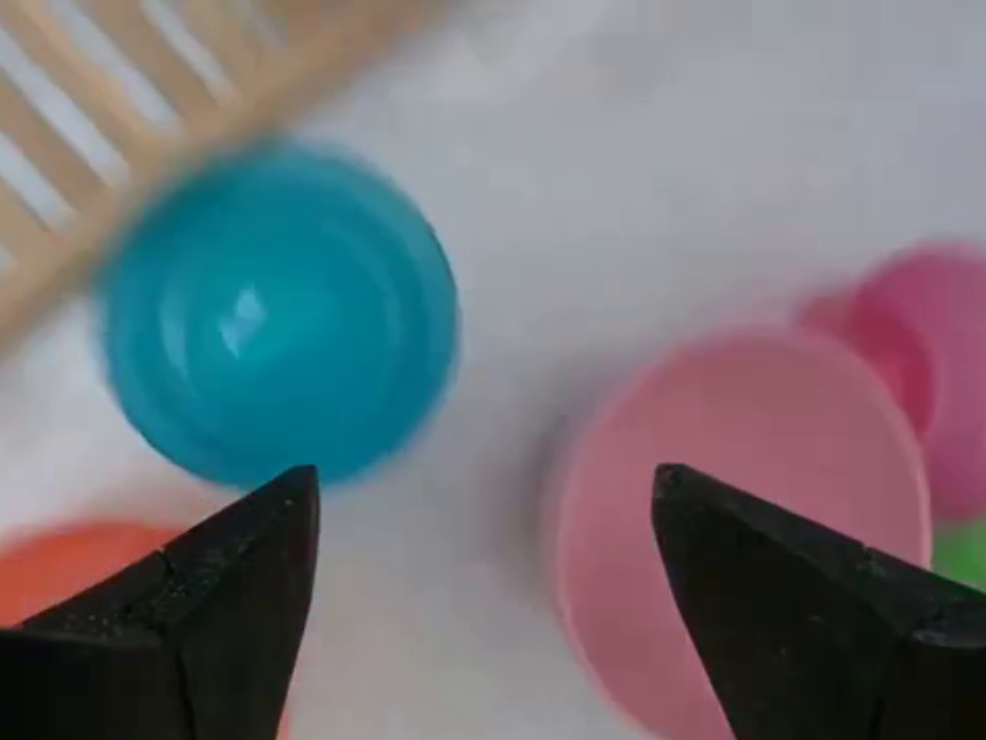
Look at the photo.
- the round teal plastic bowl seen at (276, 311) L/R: Left.
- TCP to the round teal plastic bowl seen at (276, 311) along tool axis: 16.2 cm.
